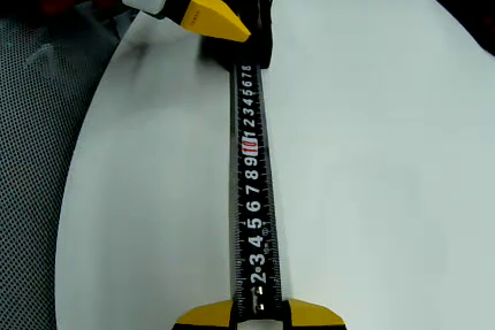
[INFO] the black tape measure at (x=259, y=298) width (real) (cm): 2.1
